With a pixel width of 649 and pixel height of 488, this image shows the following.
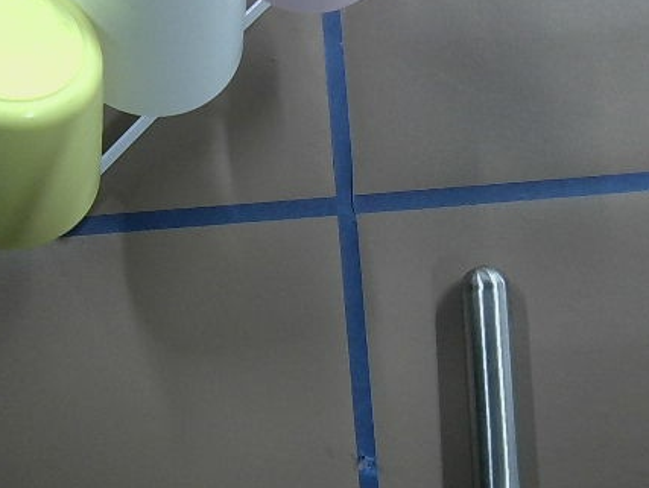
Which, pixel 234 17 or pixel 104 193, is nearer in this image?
pixel 234 17

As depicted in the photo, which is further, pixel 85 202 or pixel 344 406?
pixel 344 406

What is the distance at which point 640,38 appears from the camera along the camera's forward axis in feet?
1.228

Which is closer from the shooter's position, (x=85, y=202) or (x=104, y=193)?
(x=85, y=202)

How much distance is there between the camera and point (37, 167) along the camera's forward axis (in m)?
0.235

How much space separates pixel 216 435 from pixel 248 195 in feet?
0.409

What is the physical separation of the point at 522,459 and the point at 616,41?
223mm

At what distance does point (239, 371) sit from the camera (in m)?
0.361

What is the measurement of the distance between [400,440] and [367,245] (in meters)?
0.102

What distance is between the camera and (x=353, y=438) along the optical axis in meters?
0.360

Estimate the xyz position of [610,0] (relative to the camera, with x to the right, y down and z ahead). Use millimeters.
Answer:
(149, -127, 375)

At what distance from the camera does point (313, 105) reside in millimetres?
370

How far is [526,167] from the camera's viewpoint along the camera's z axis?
0.369 metres

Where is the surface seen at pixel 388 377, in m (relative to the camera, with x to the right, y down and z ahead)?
(0.033, 0.069, 0.362)

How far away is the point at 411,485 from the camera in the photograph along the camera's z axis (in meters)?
0.359

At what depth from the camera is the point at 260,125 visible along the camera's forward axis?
36.9cm

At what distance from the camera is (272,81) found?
37.0 cm

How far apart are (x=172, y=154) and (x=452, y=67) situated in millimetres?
152

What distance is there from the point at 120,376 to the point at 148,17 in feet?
0.645

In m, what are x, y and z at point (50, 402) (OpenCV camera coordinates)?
(-0.140, 0.081, 0.359)

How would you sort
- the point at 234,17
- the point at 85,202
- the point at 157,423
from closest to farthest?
1. the point at 234,17
2. the point at 85,202
3. the point at 157,423

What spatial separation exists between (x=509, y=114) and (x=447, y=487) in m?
0.196

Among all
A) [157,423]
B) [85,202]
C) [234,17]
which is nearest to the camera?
[234,17]
